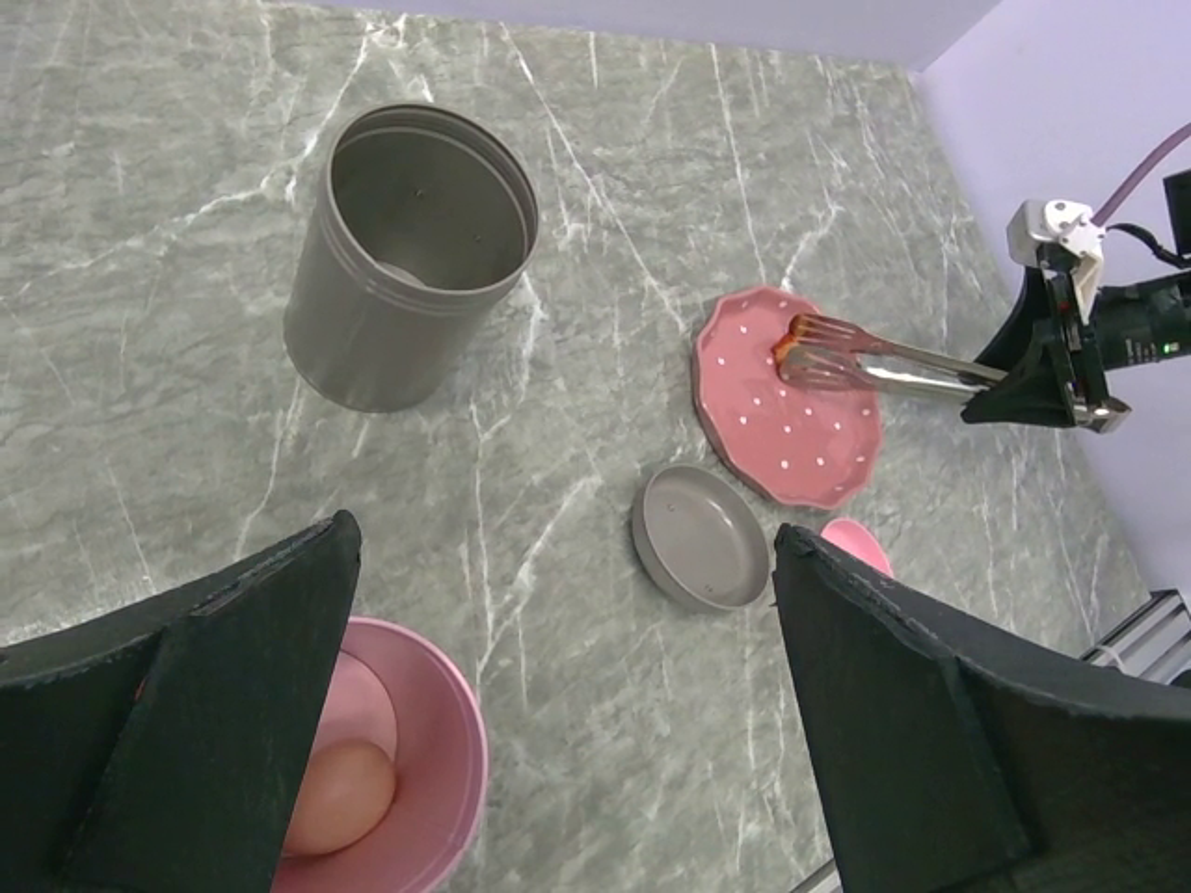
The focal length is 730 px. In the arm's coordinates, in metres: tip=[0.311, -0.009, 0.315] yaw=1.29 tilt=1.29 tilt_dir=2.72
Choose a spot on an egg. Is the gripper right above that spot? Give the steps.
Egg: pixel (345, 795)
Spot straight below the gripper: (399, 629)
Offset right in the image ≈ 0.006 m (measured in the arm's xy plane; from this camera angle, the point appears left of the landing spot)
Offset up in the image ≈ -0.066 m
Image right, in the arm's axes = (cos(yaw), sin(yaw)) = (cos(1.29), sin(1.29)) = (0.277, 0.961)
Image up, in the arm's axes = (-sin(yaw), cos(yaw)) = (-0.961, 0.277)
Move = offset right * image right + offset up * image up = 0.006 * (0.277, 0.961) + (-0.066) * (-0.961, 0.277) = (0.065, -0.013) m
Goal = tip + move = (0.311, -0.009) + (0.065, -0.013) = (0.376, -0.022) m
Length of the move = sqrt(0.065^2 + (-0.013)^2) = 0.066 m
Lined up (within 0.02 m)? 0.066 >= 0.02, so no
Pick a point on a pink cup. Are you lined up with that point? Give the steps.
Pink cup: pixel (415, 847)
Spot straight below the gripper: (399, 629)
Offset right in the image ≈ 0.024 m
Offset up in the image ≈ -0.080 m
Image right, in the arm's axes = (cos(yaw), sin(yaw)) = (cos(1.29), sin(1.29)) = (0.277, 0.961)
Image up, in the arm's axes = (-sin(yaw), cos(yaw)) = (-0.961, 0.277)
Move = offset right * image right + offset up * image up = 0.024 * (0.277, 0.961) + (-0.080) * (-0.961, 0.277) = (0.084, 0.001) m
Goal = tip + move = (0.311, -0.009) + (0.084, 0.001) = (0.395, -0.008) m
Length of the move = sqrt(0.084^2 + 0.001^2) = 0.084 m
Lined up (within 0.02 m)? 0.084 >= 0.02, so no
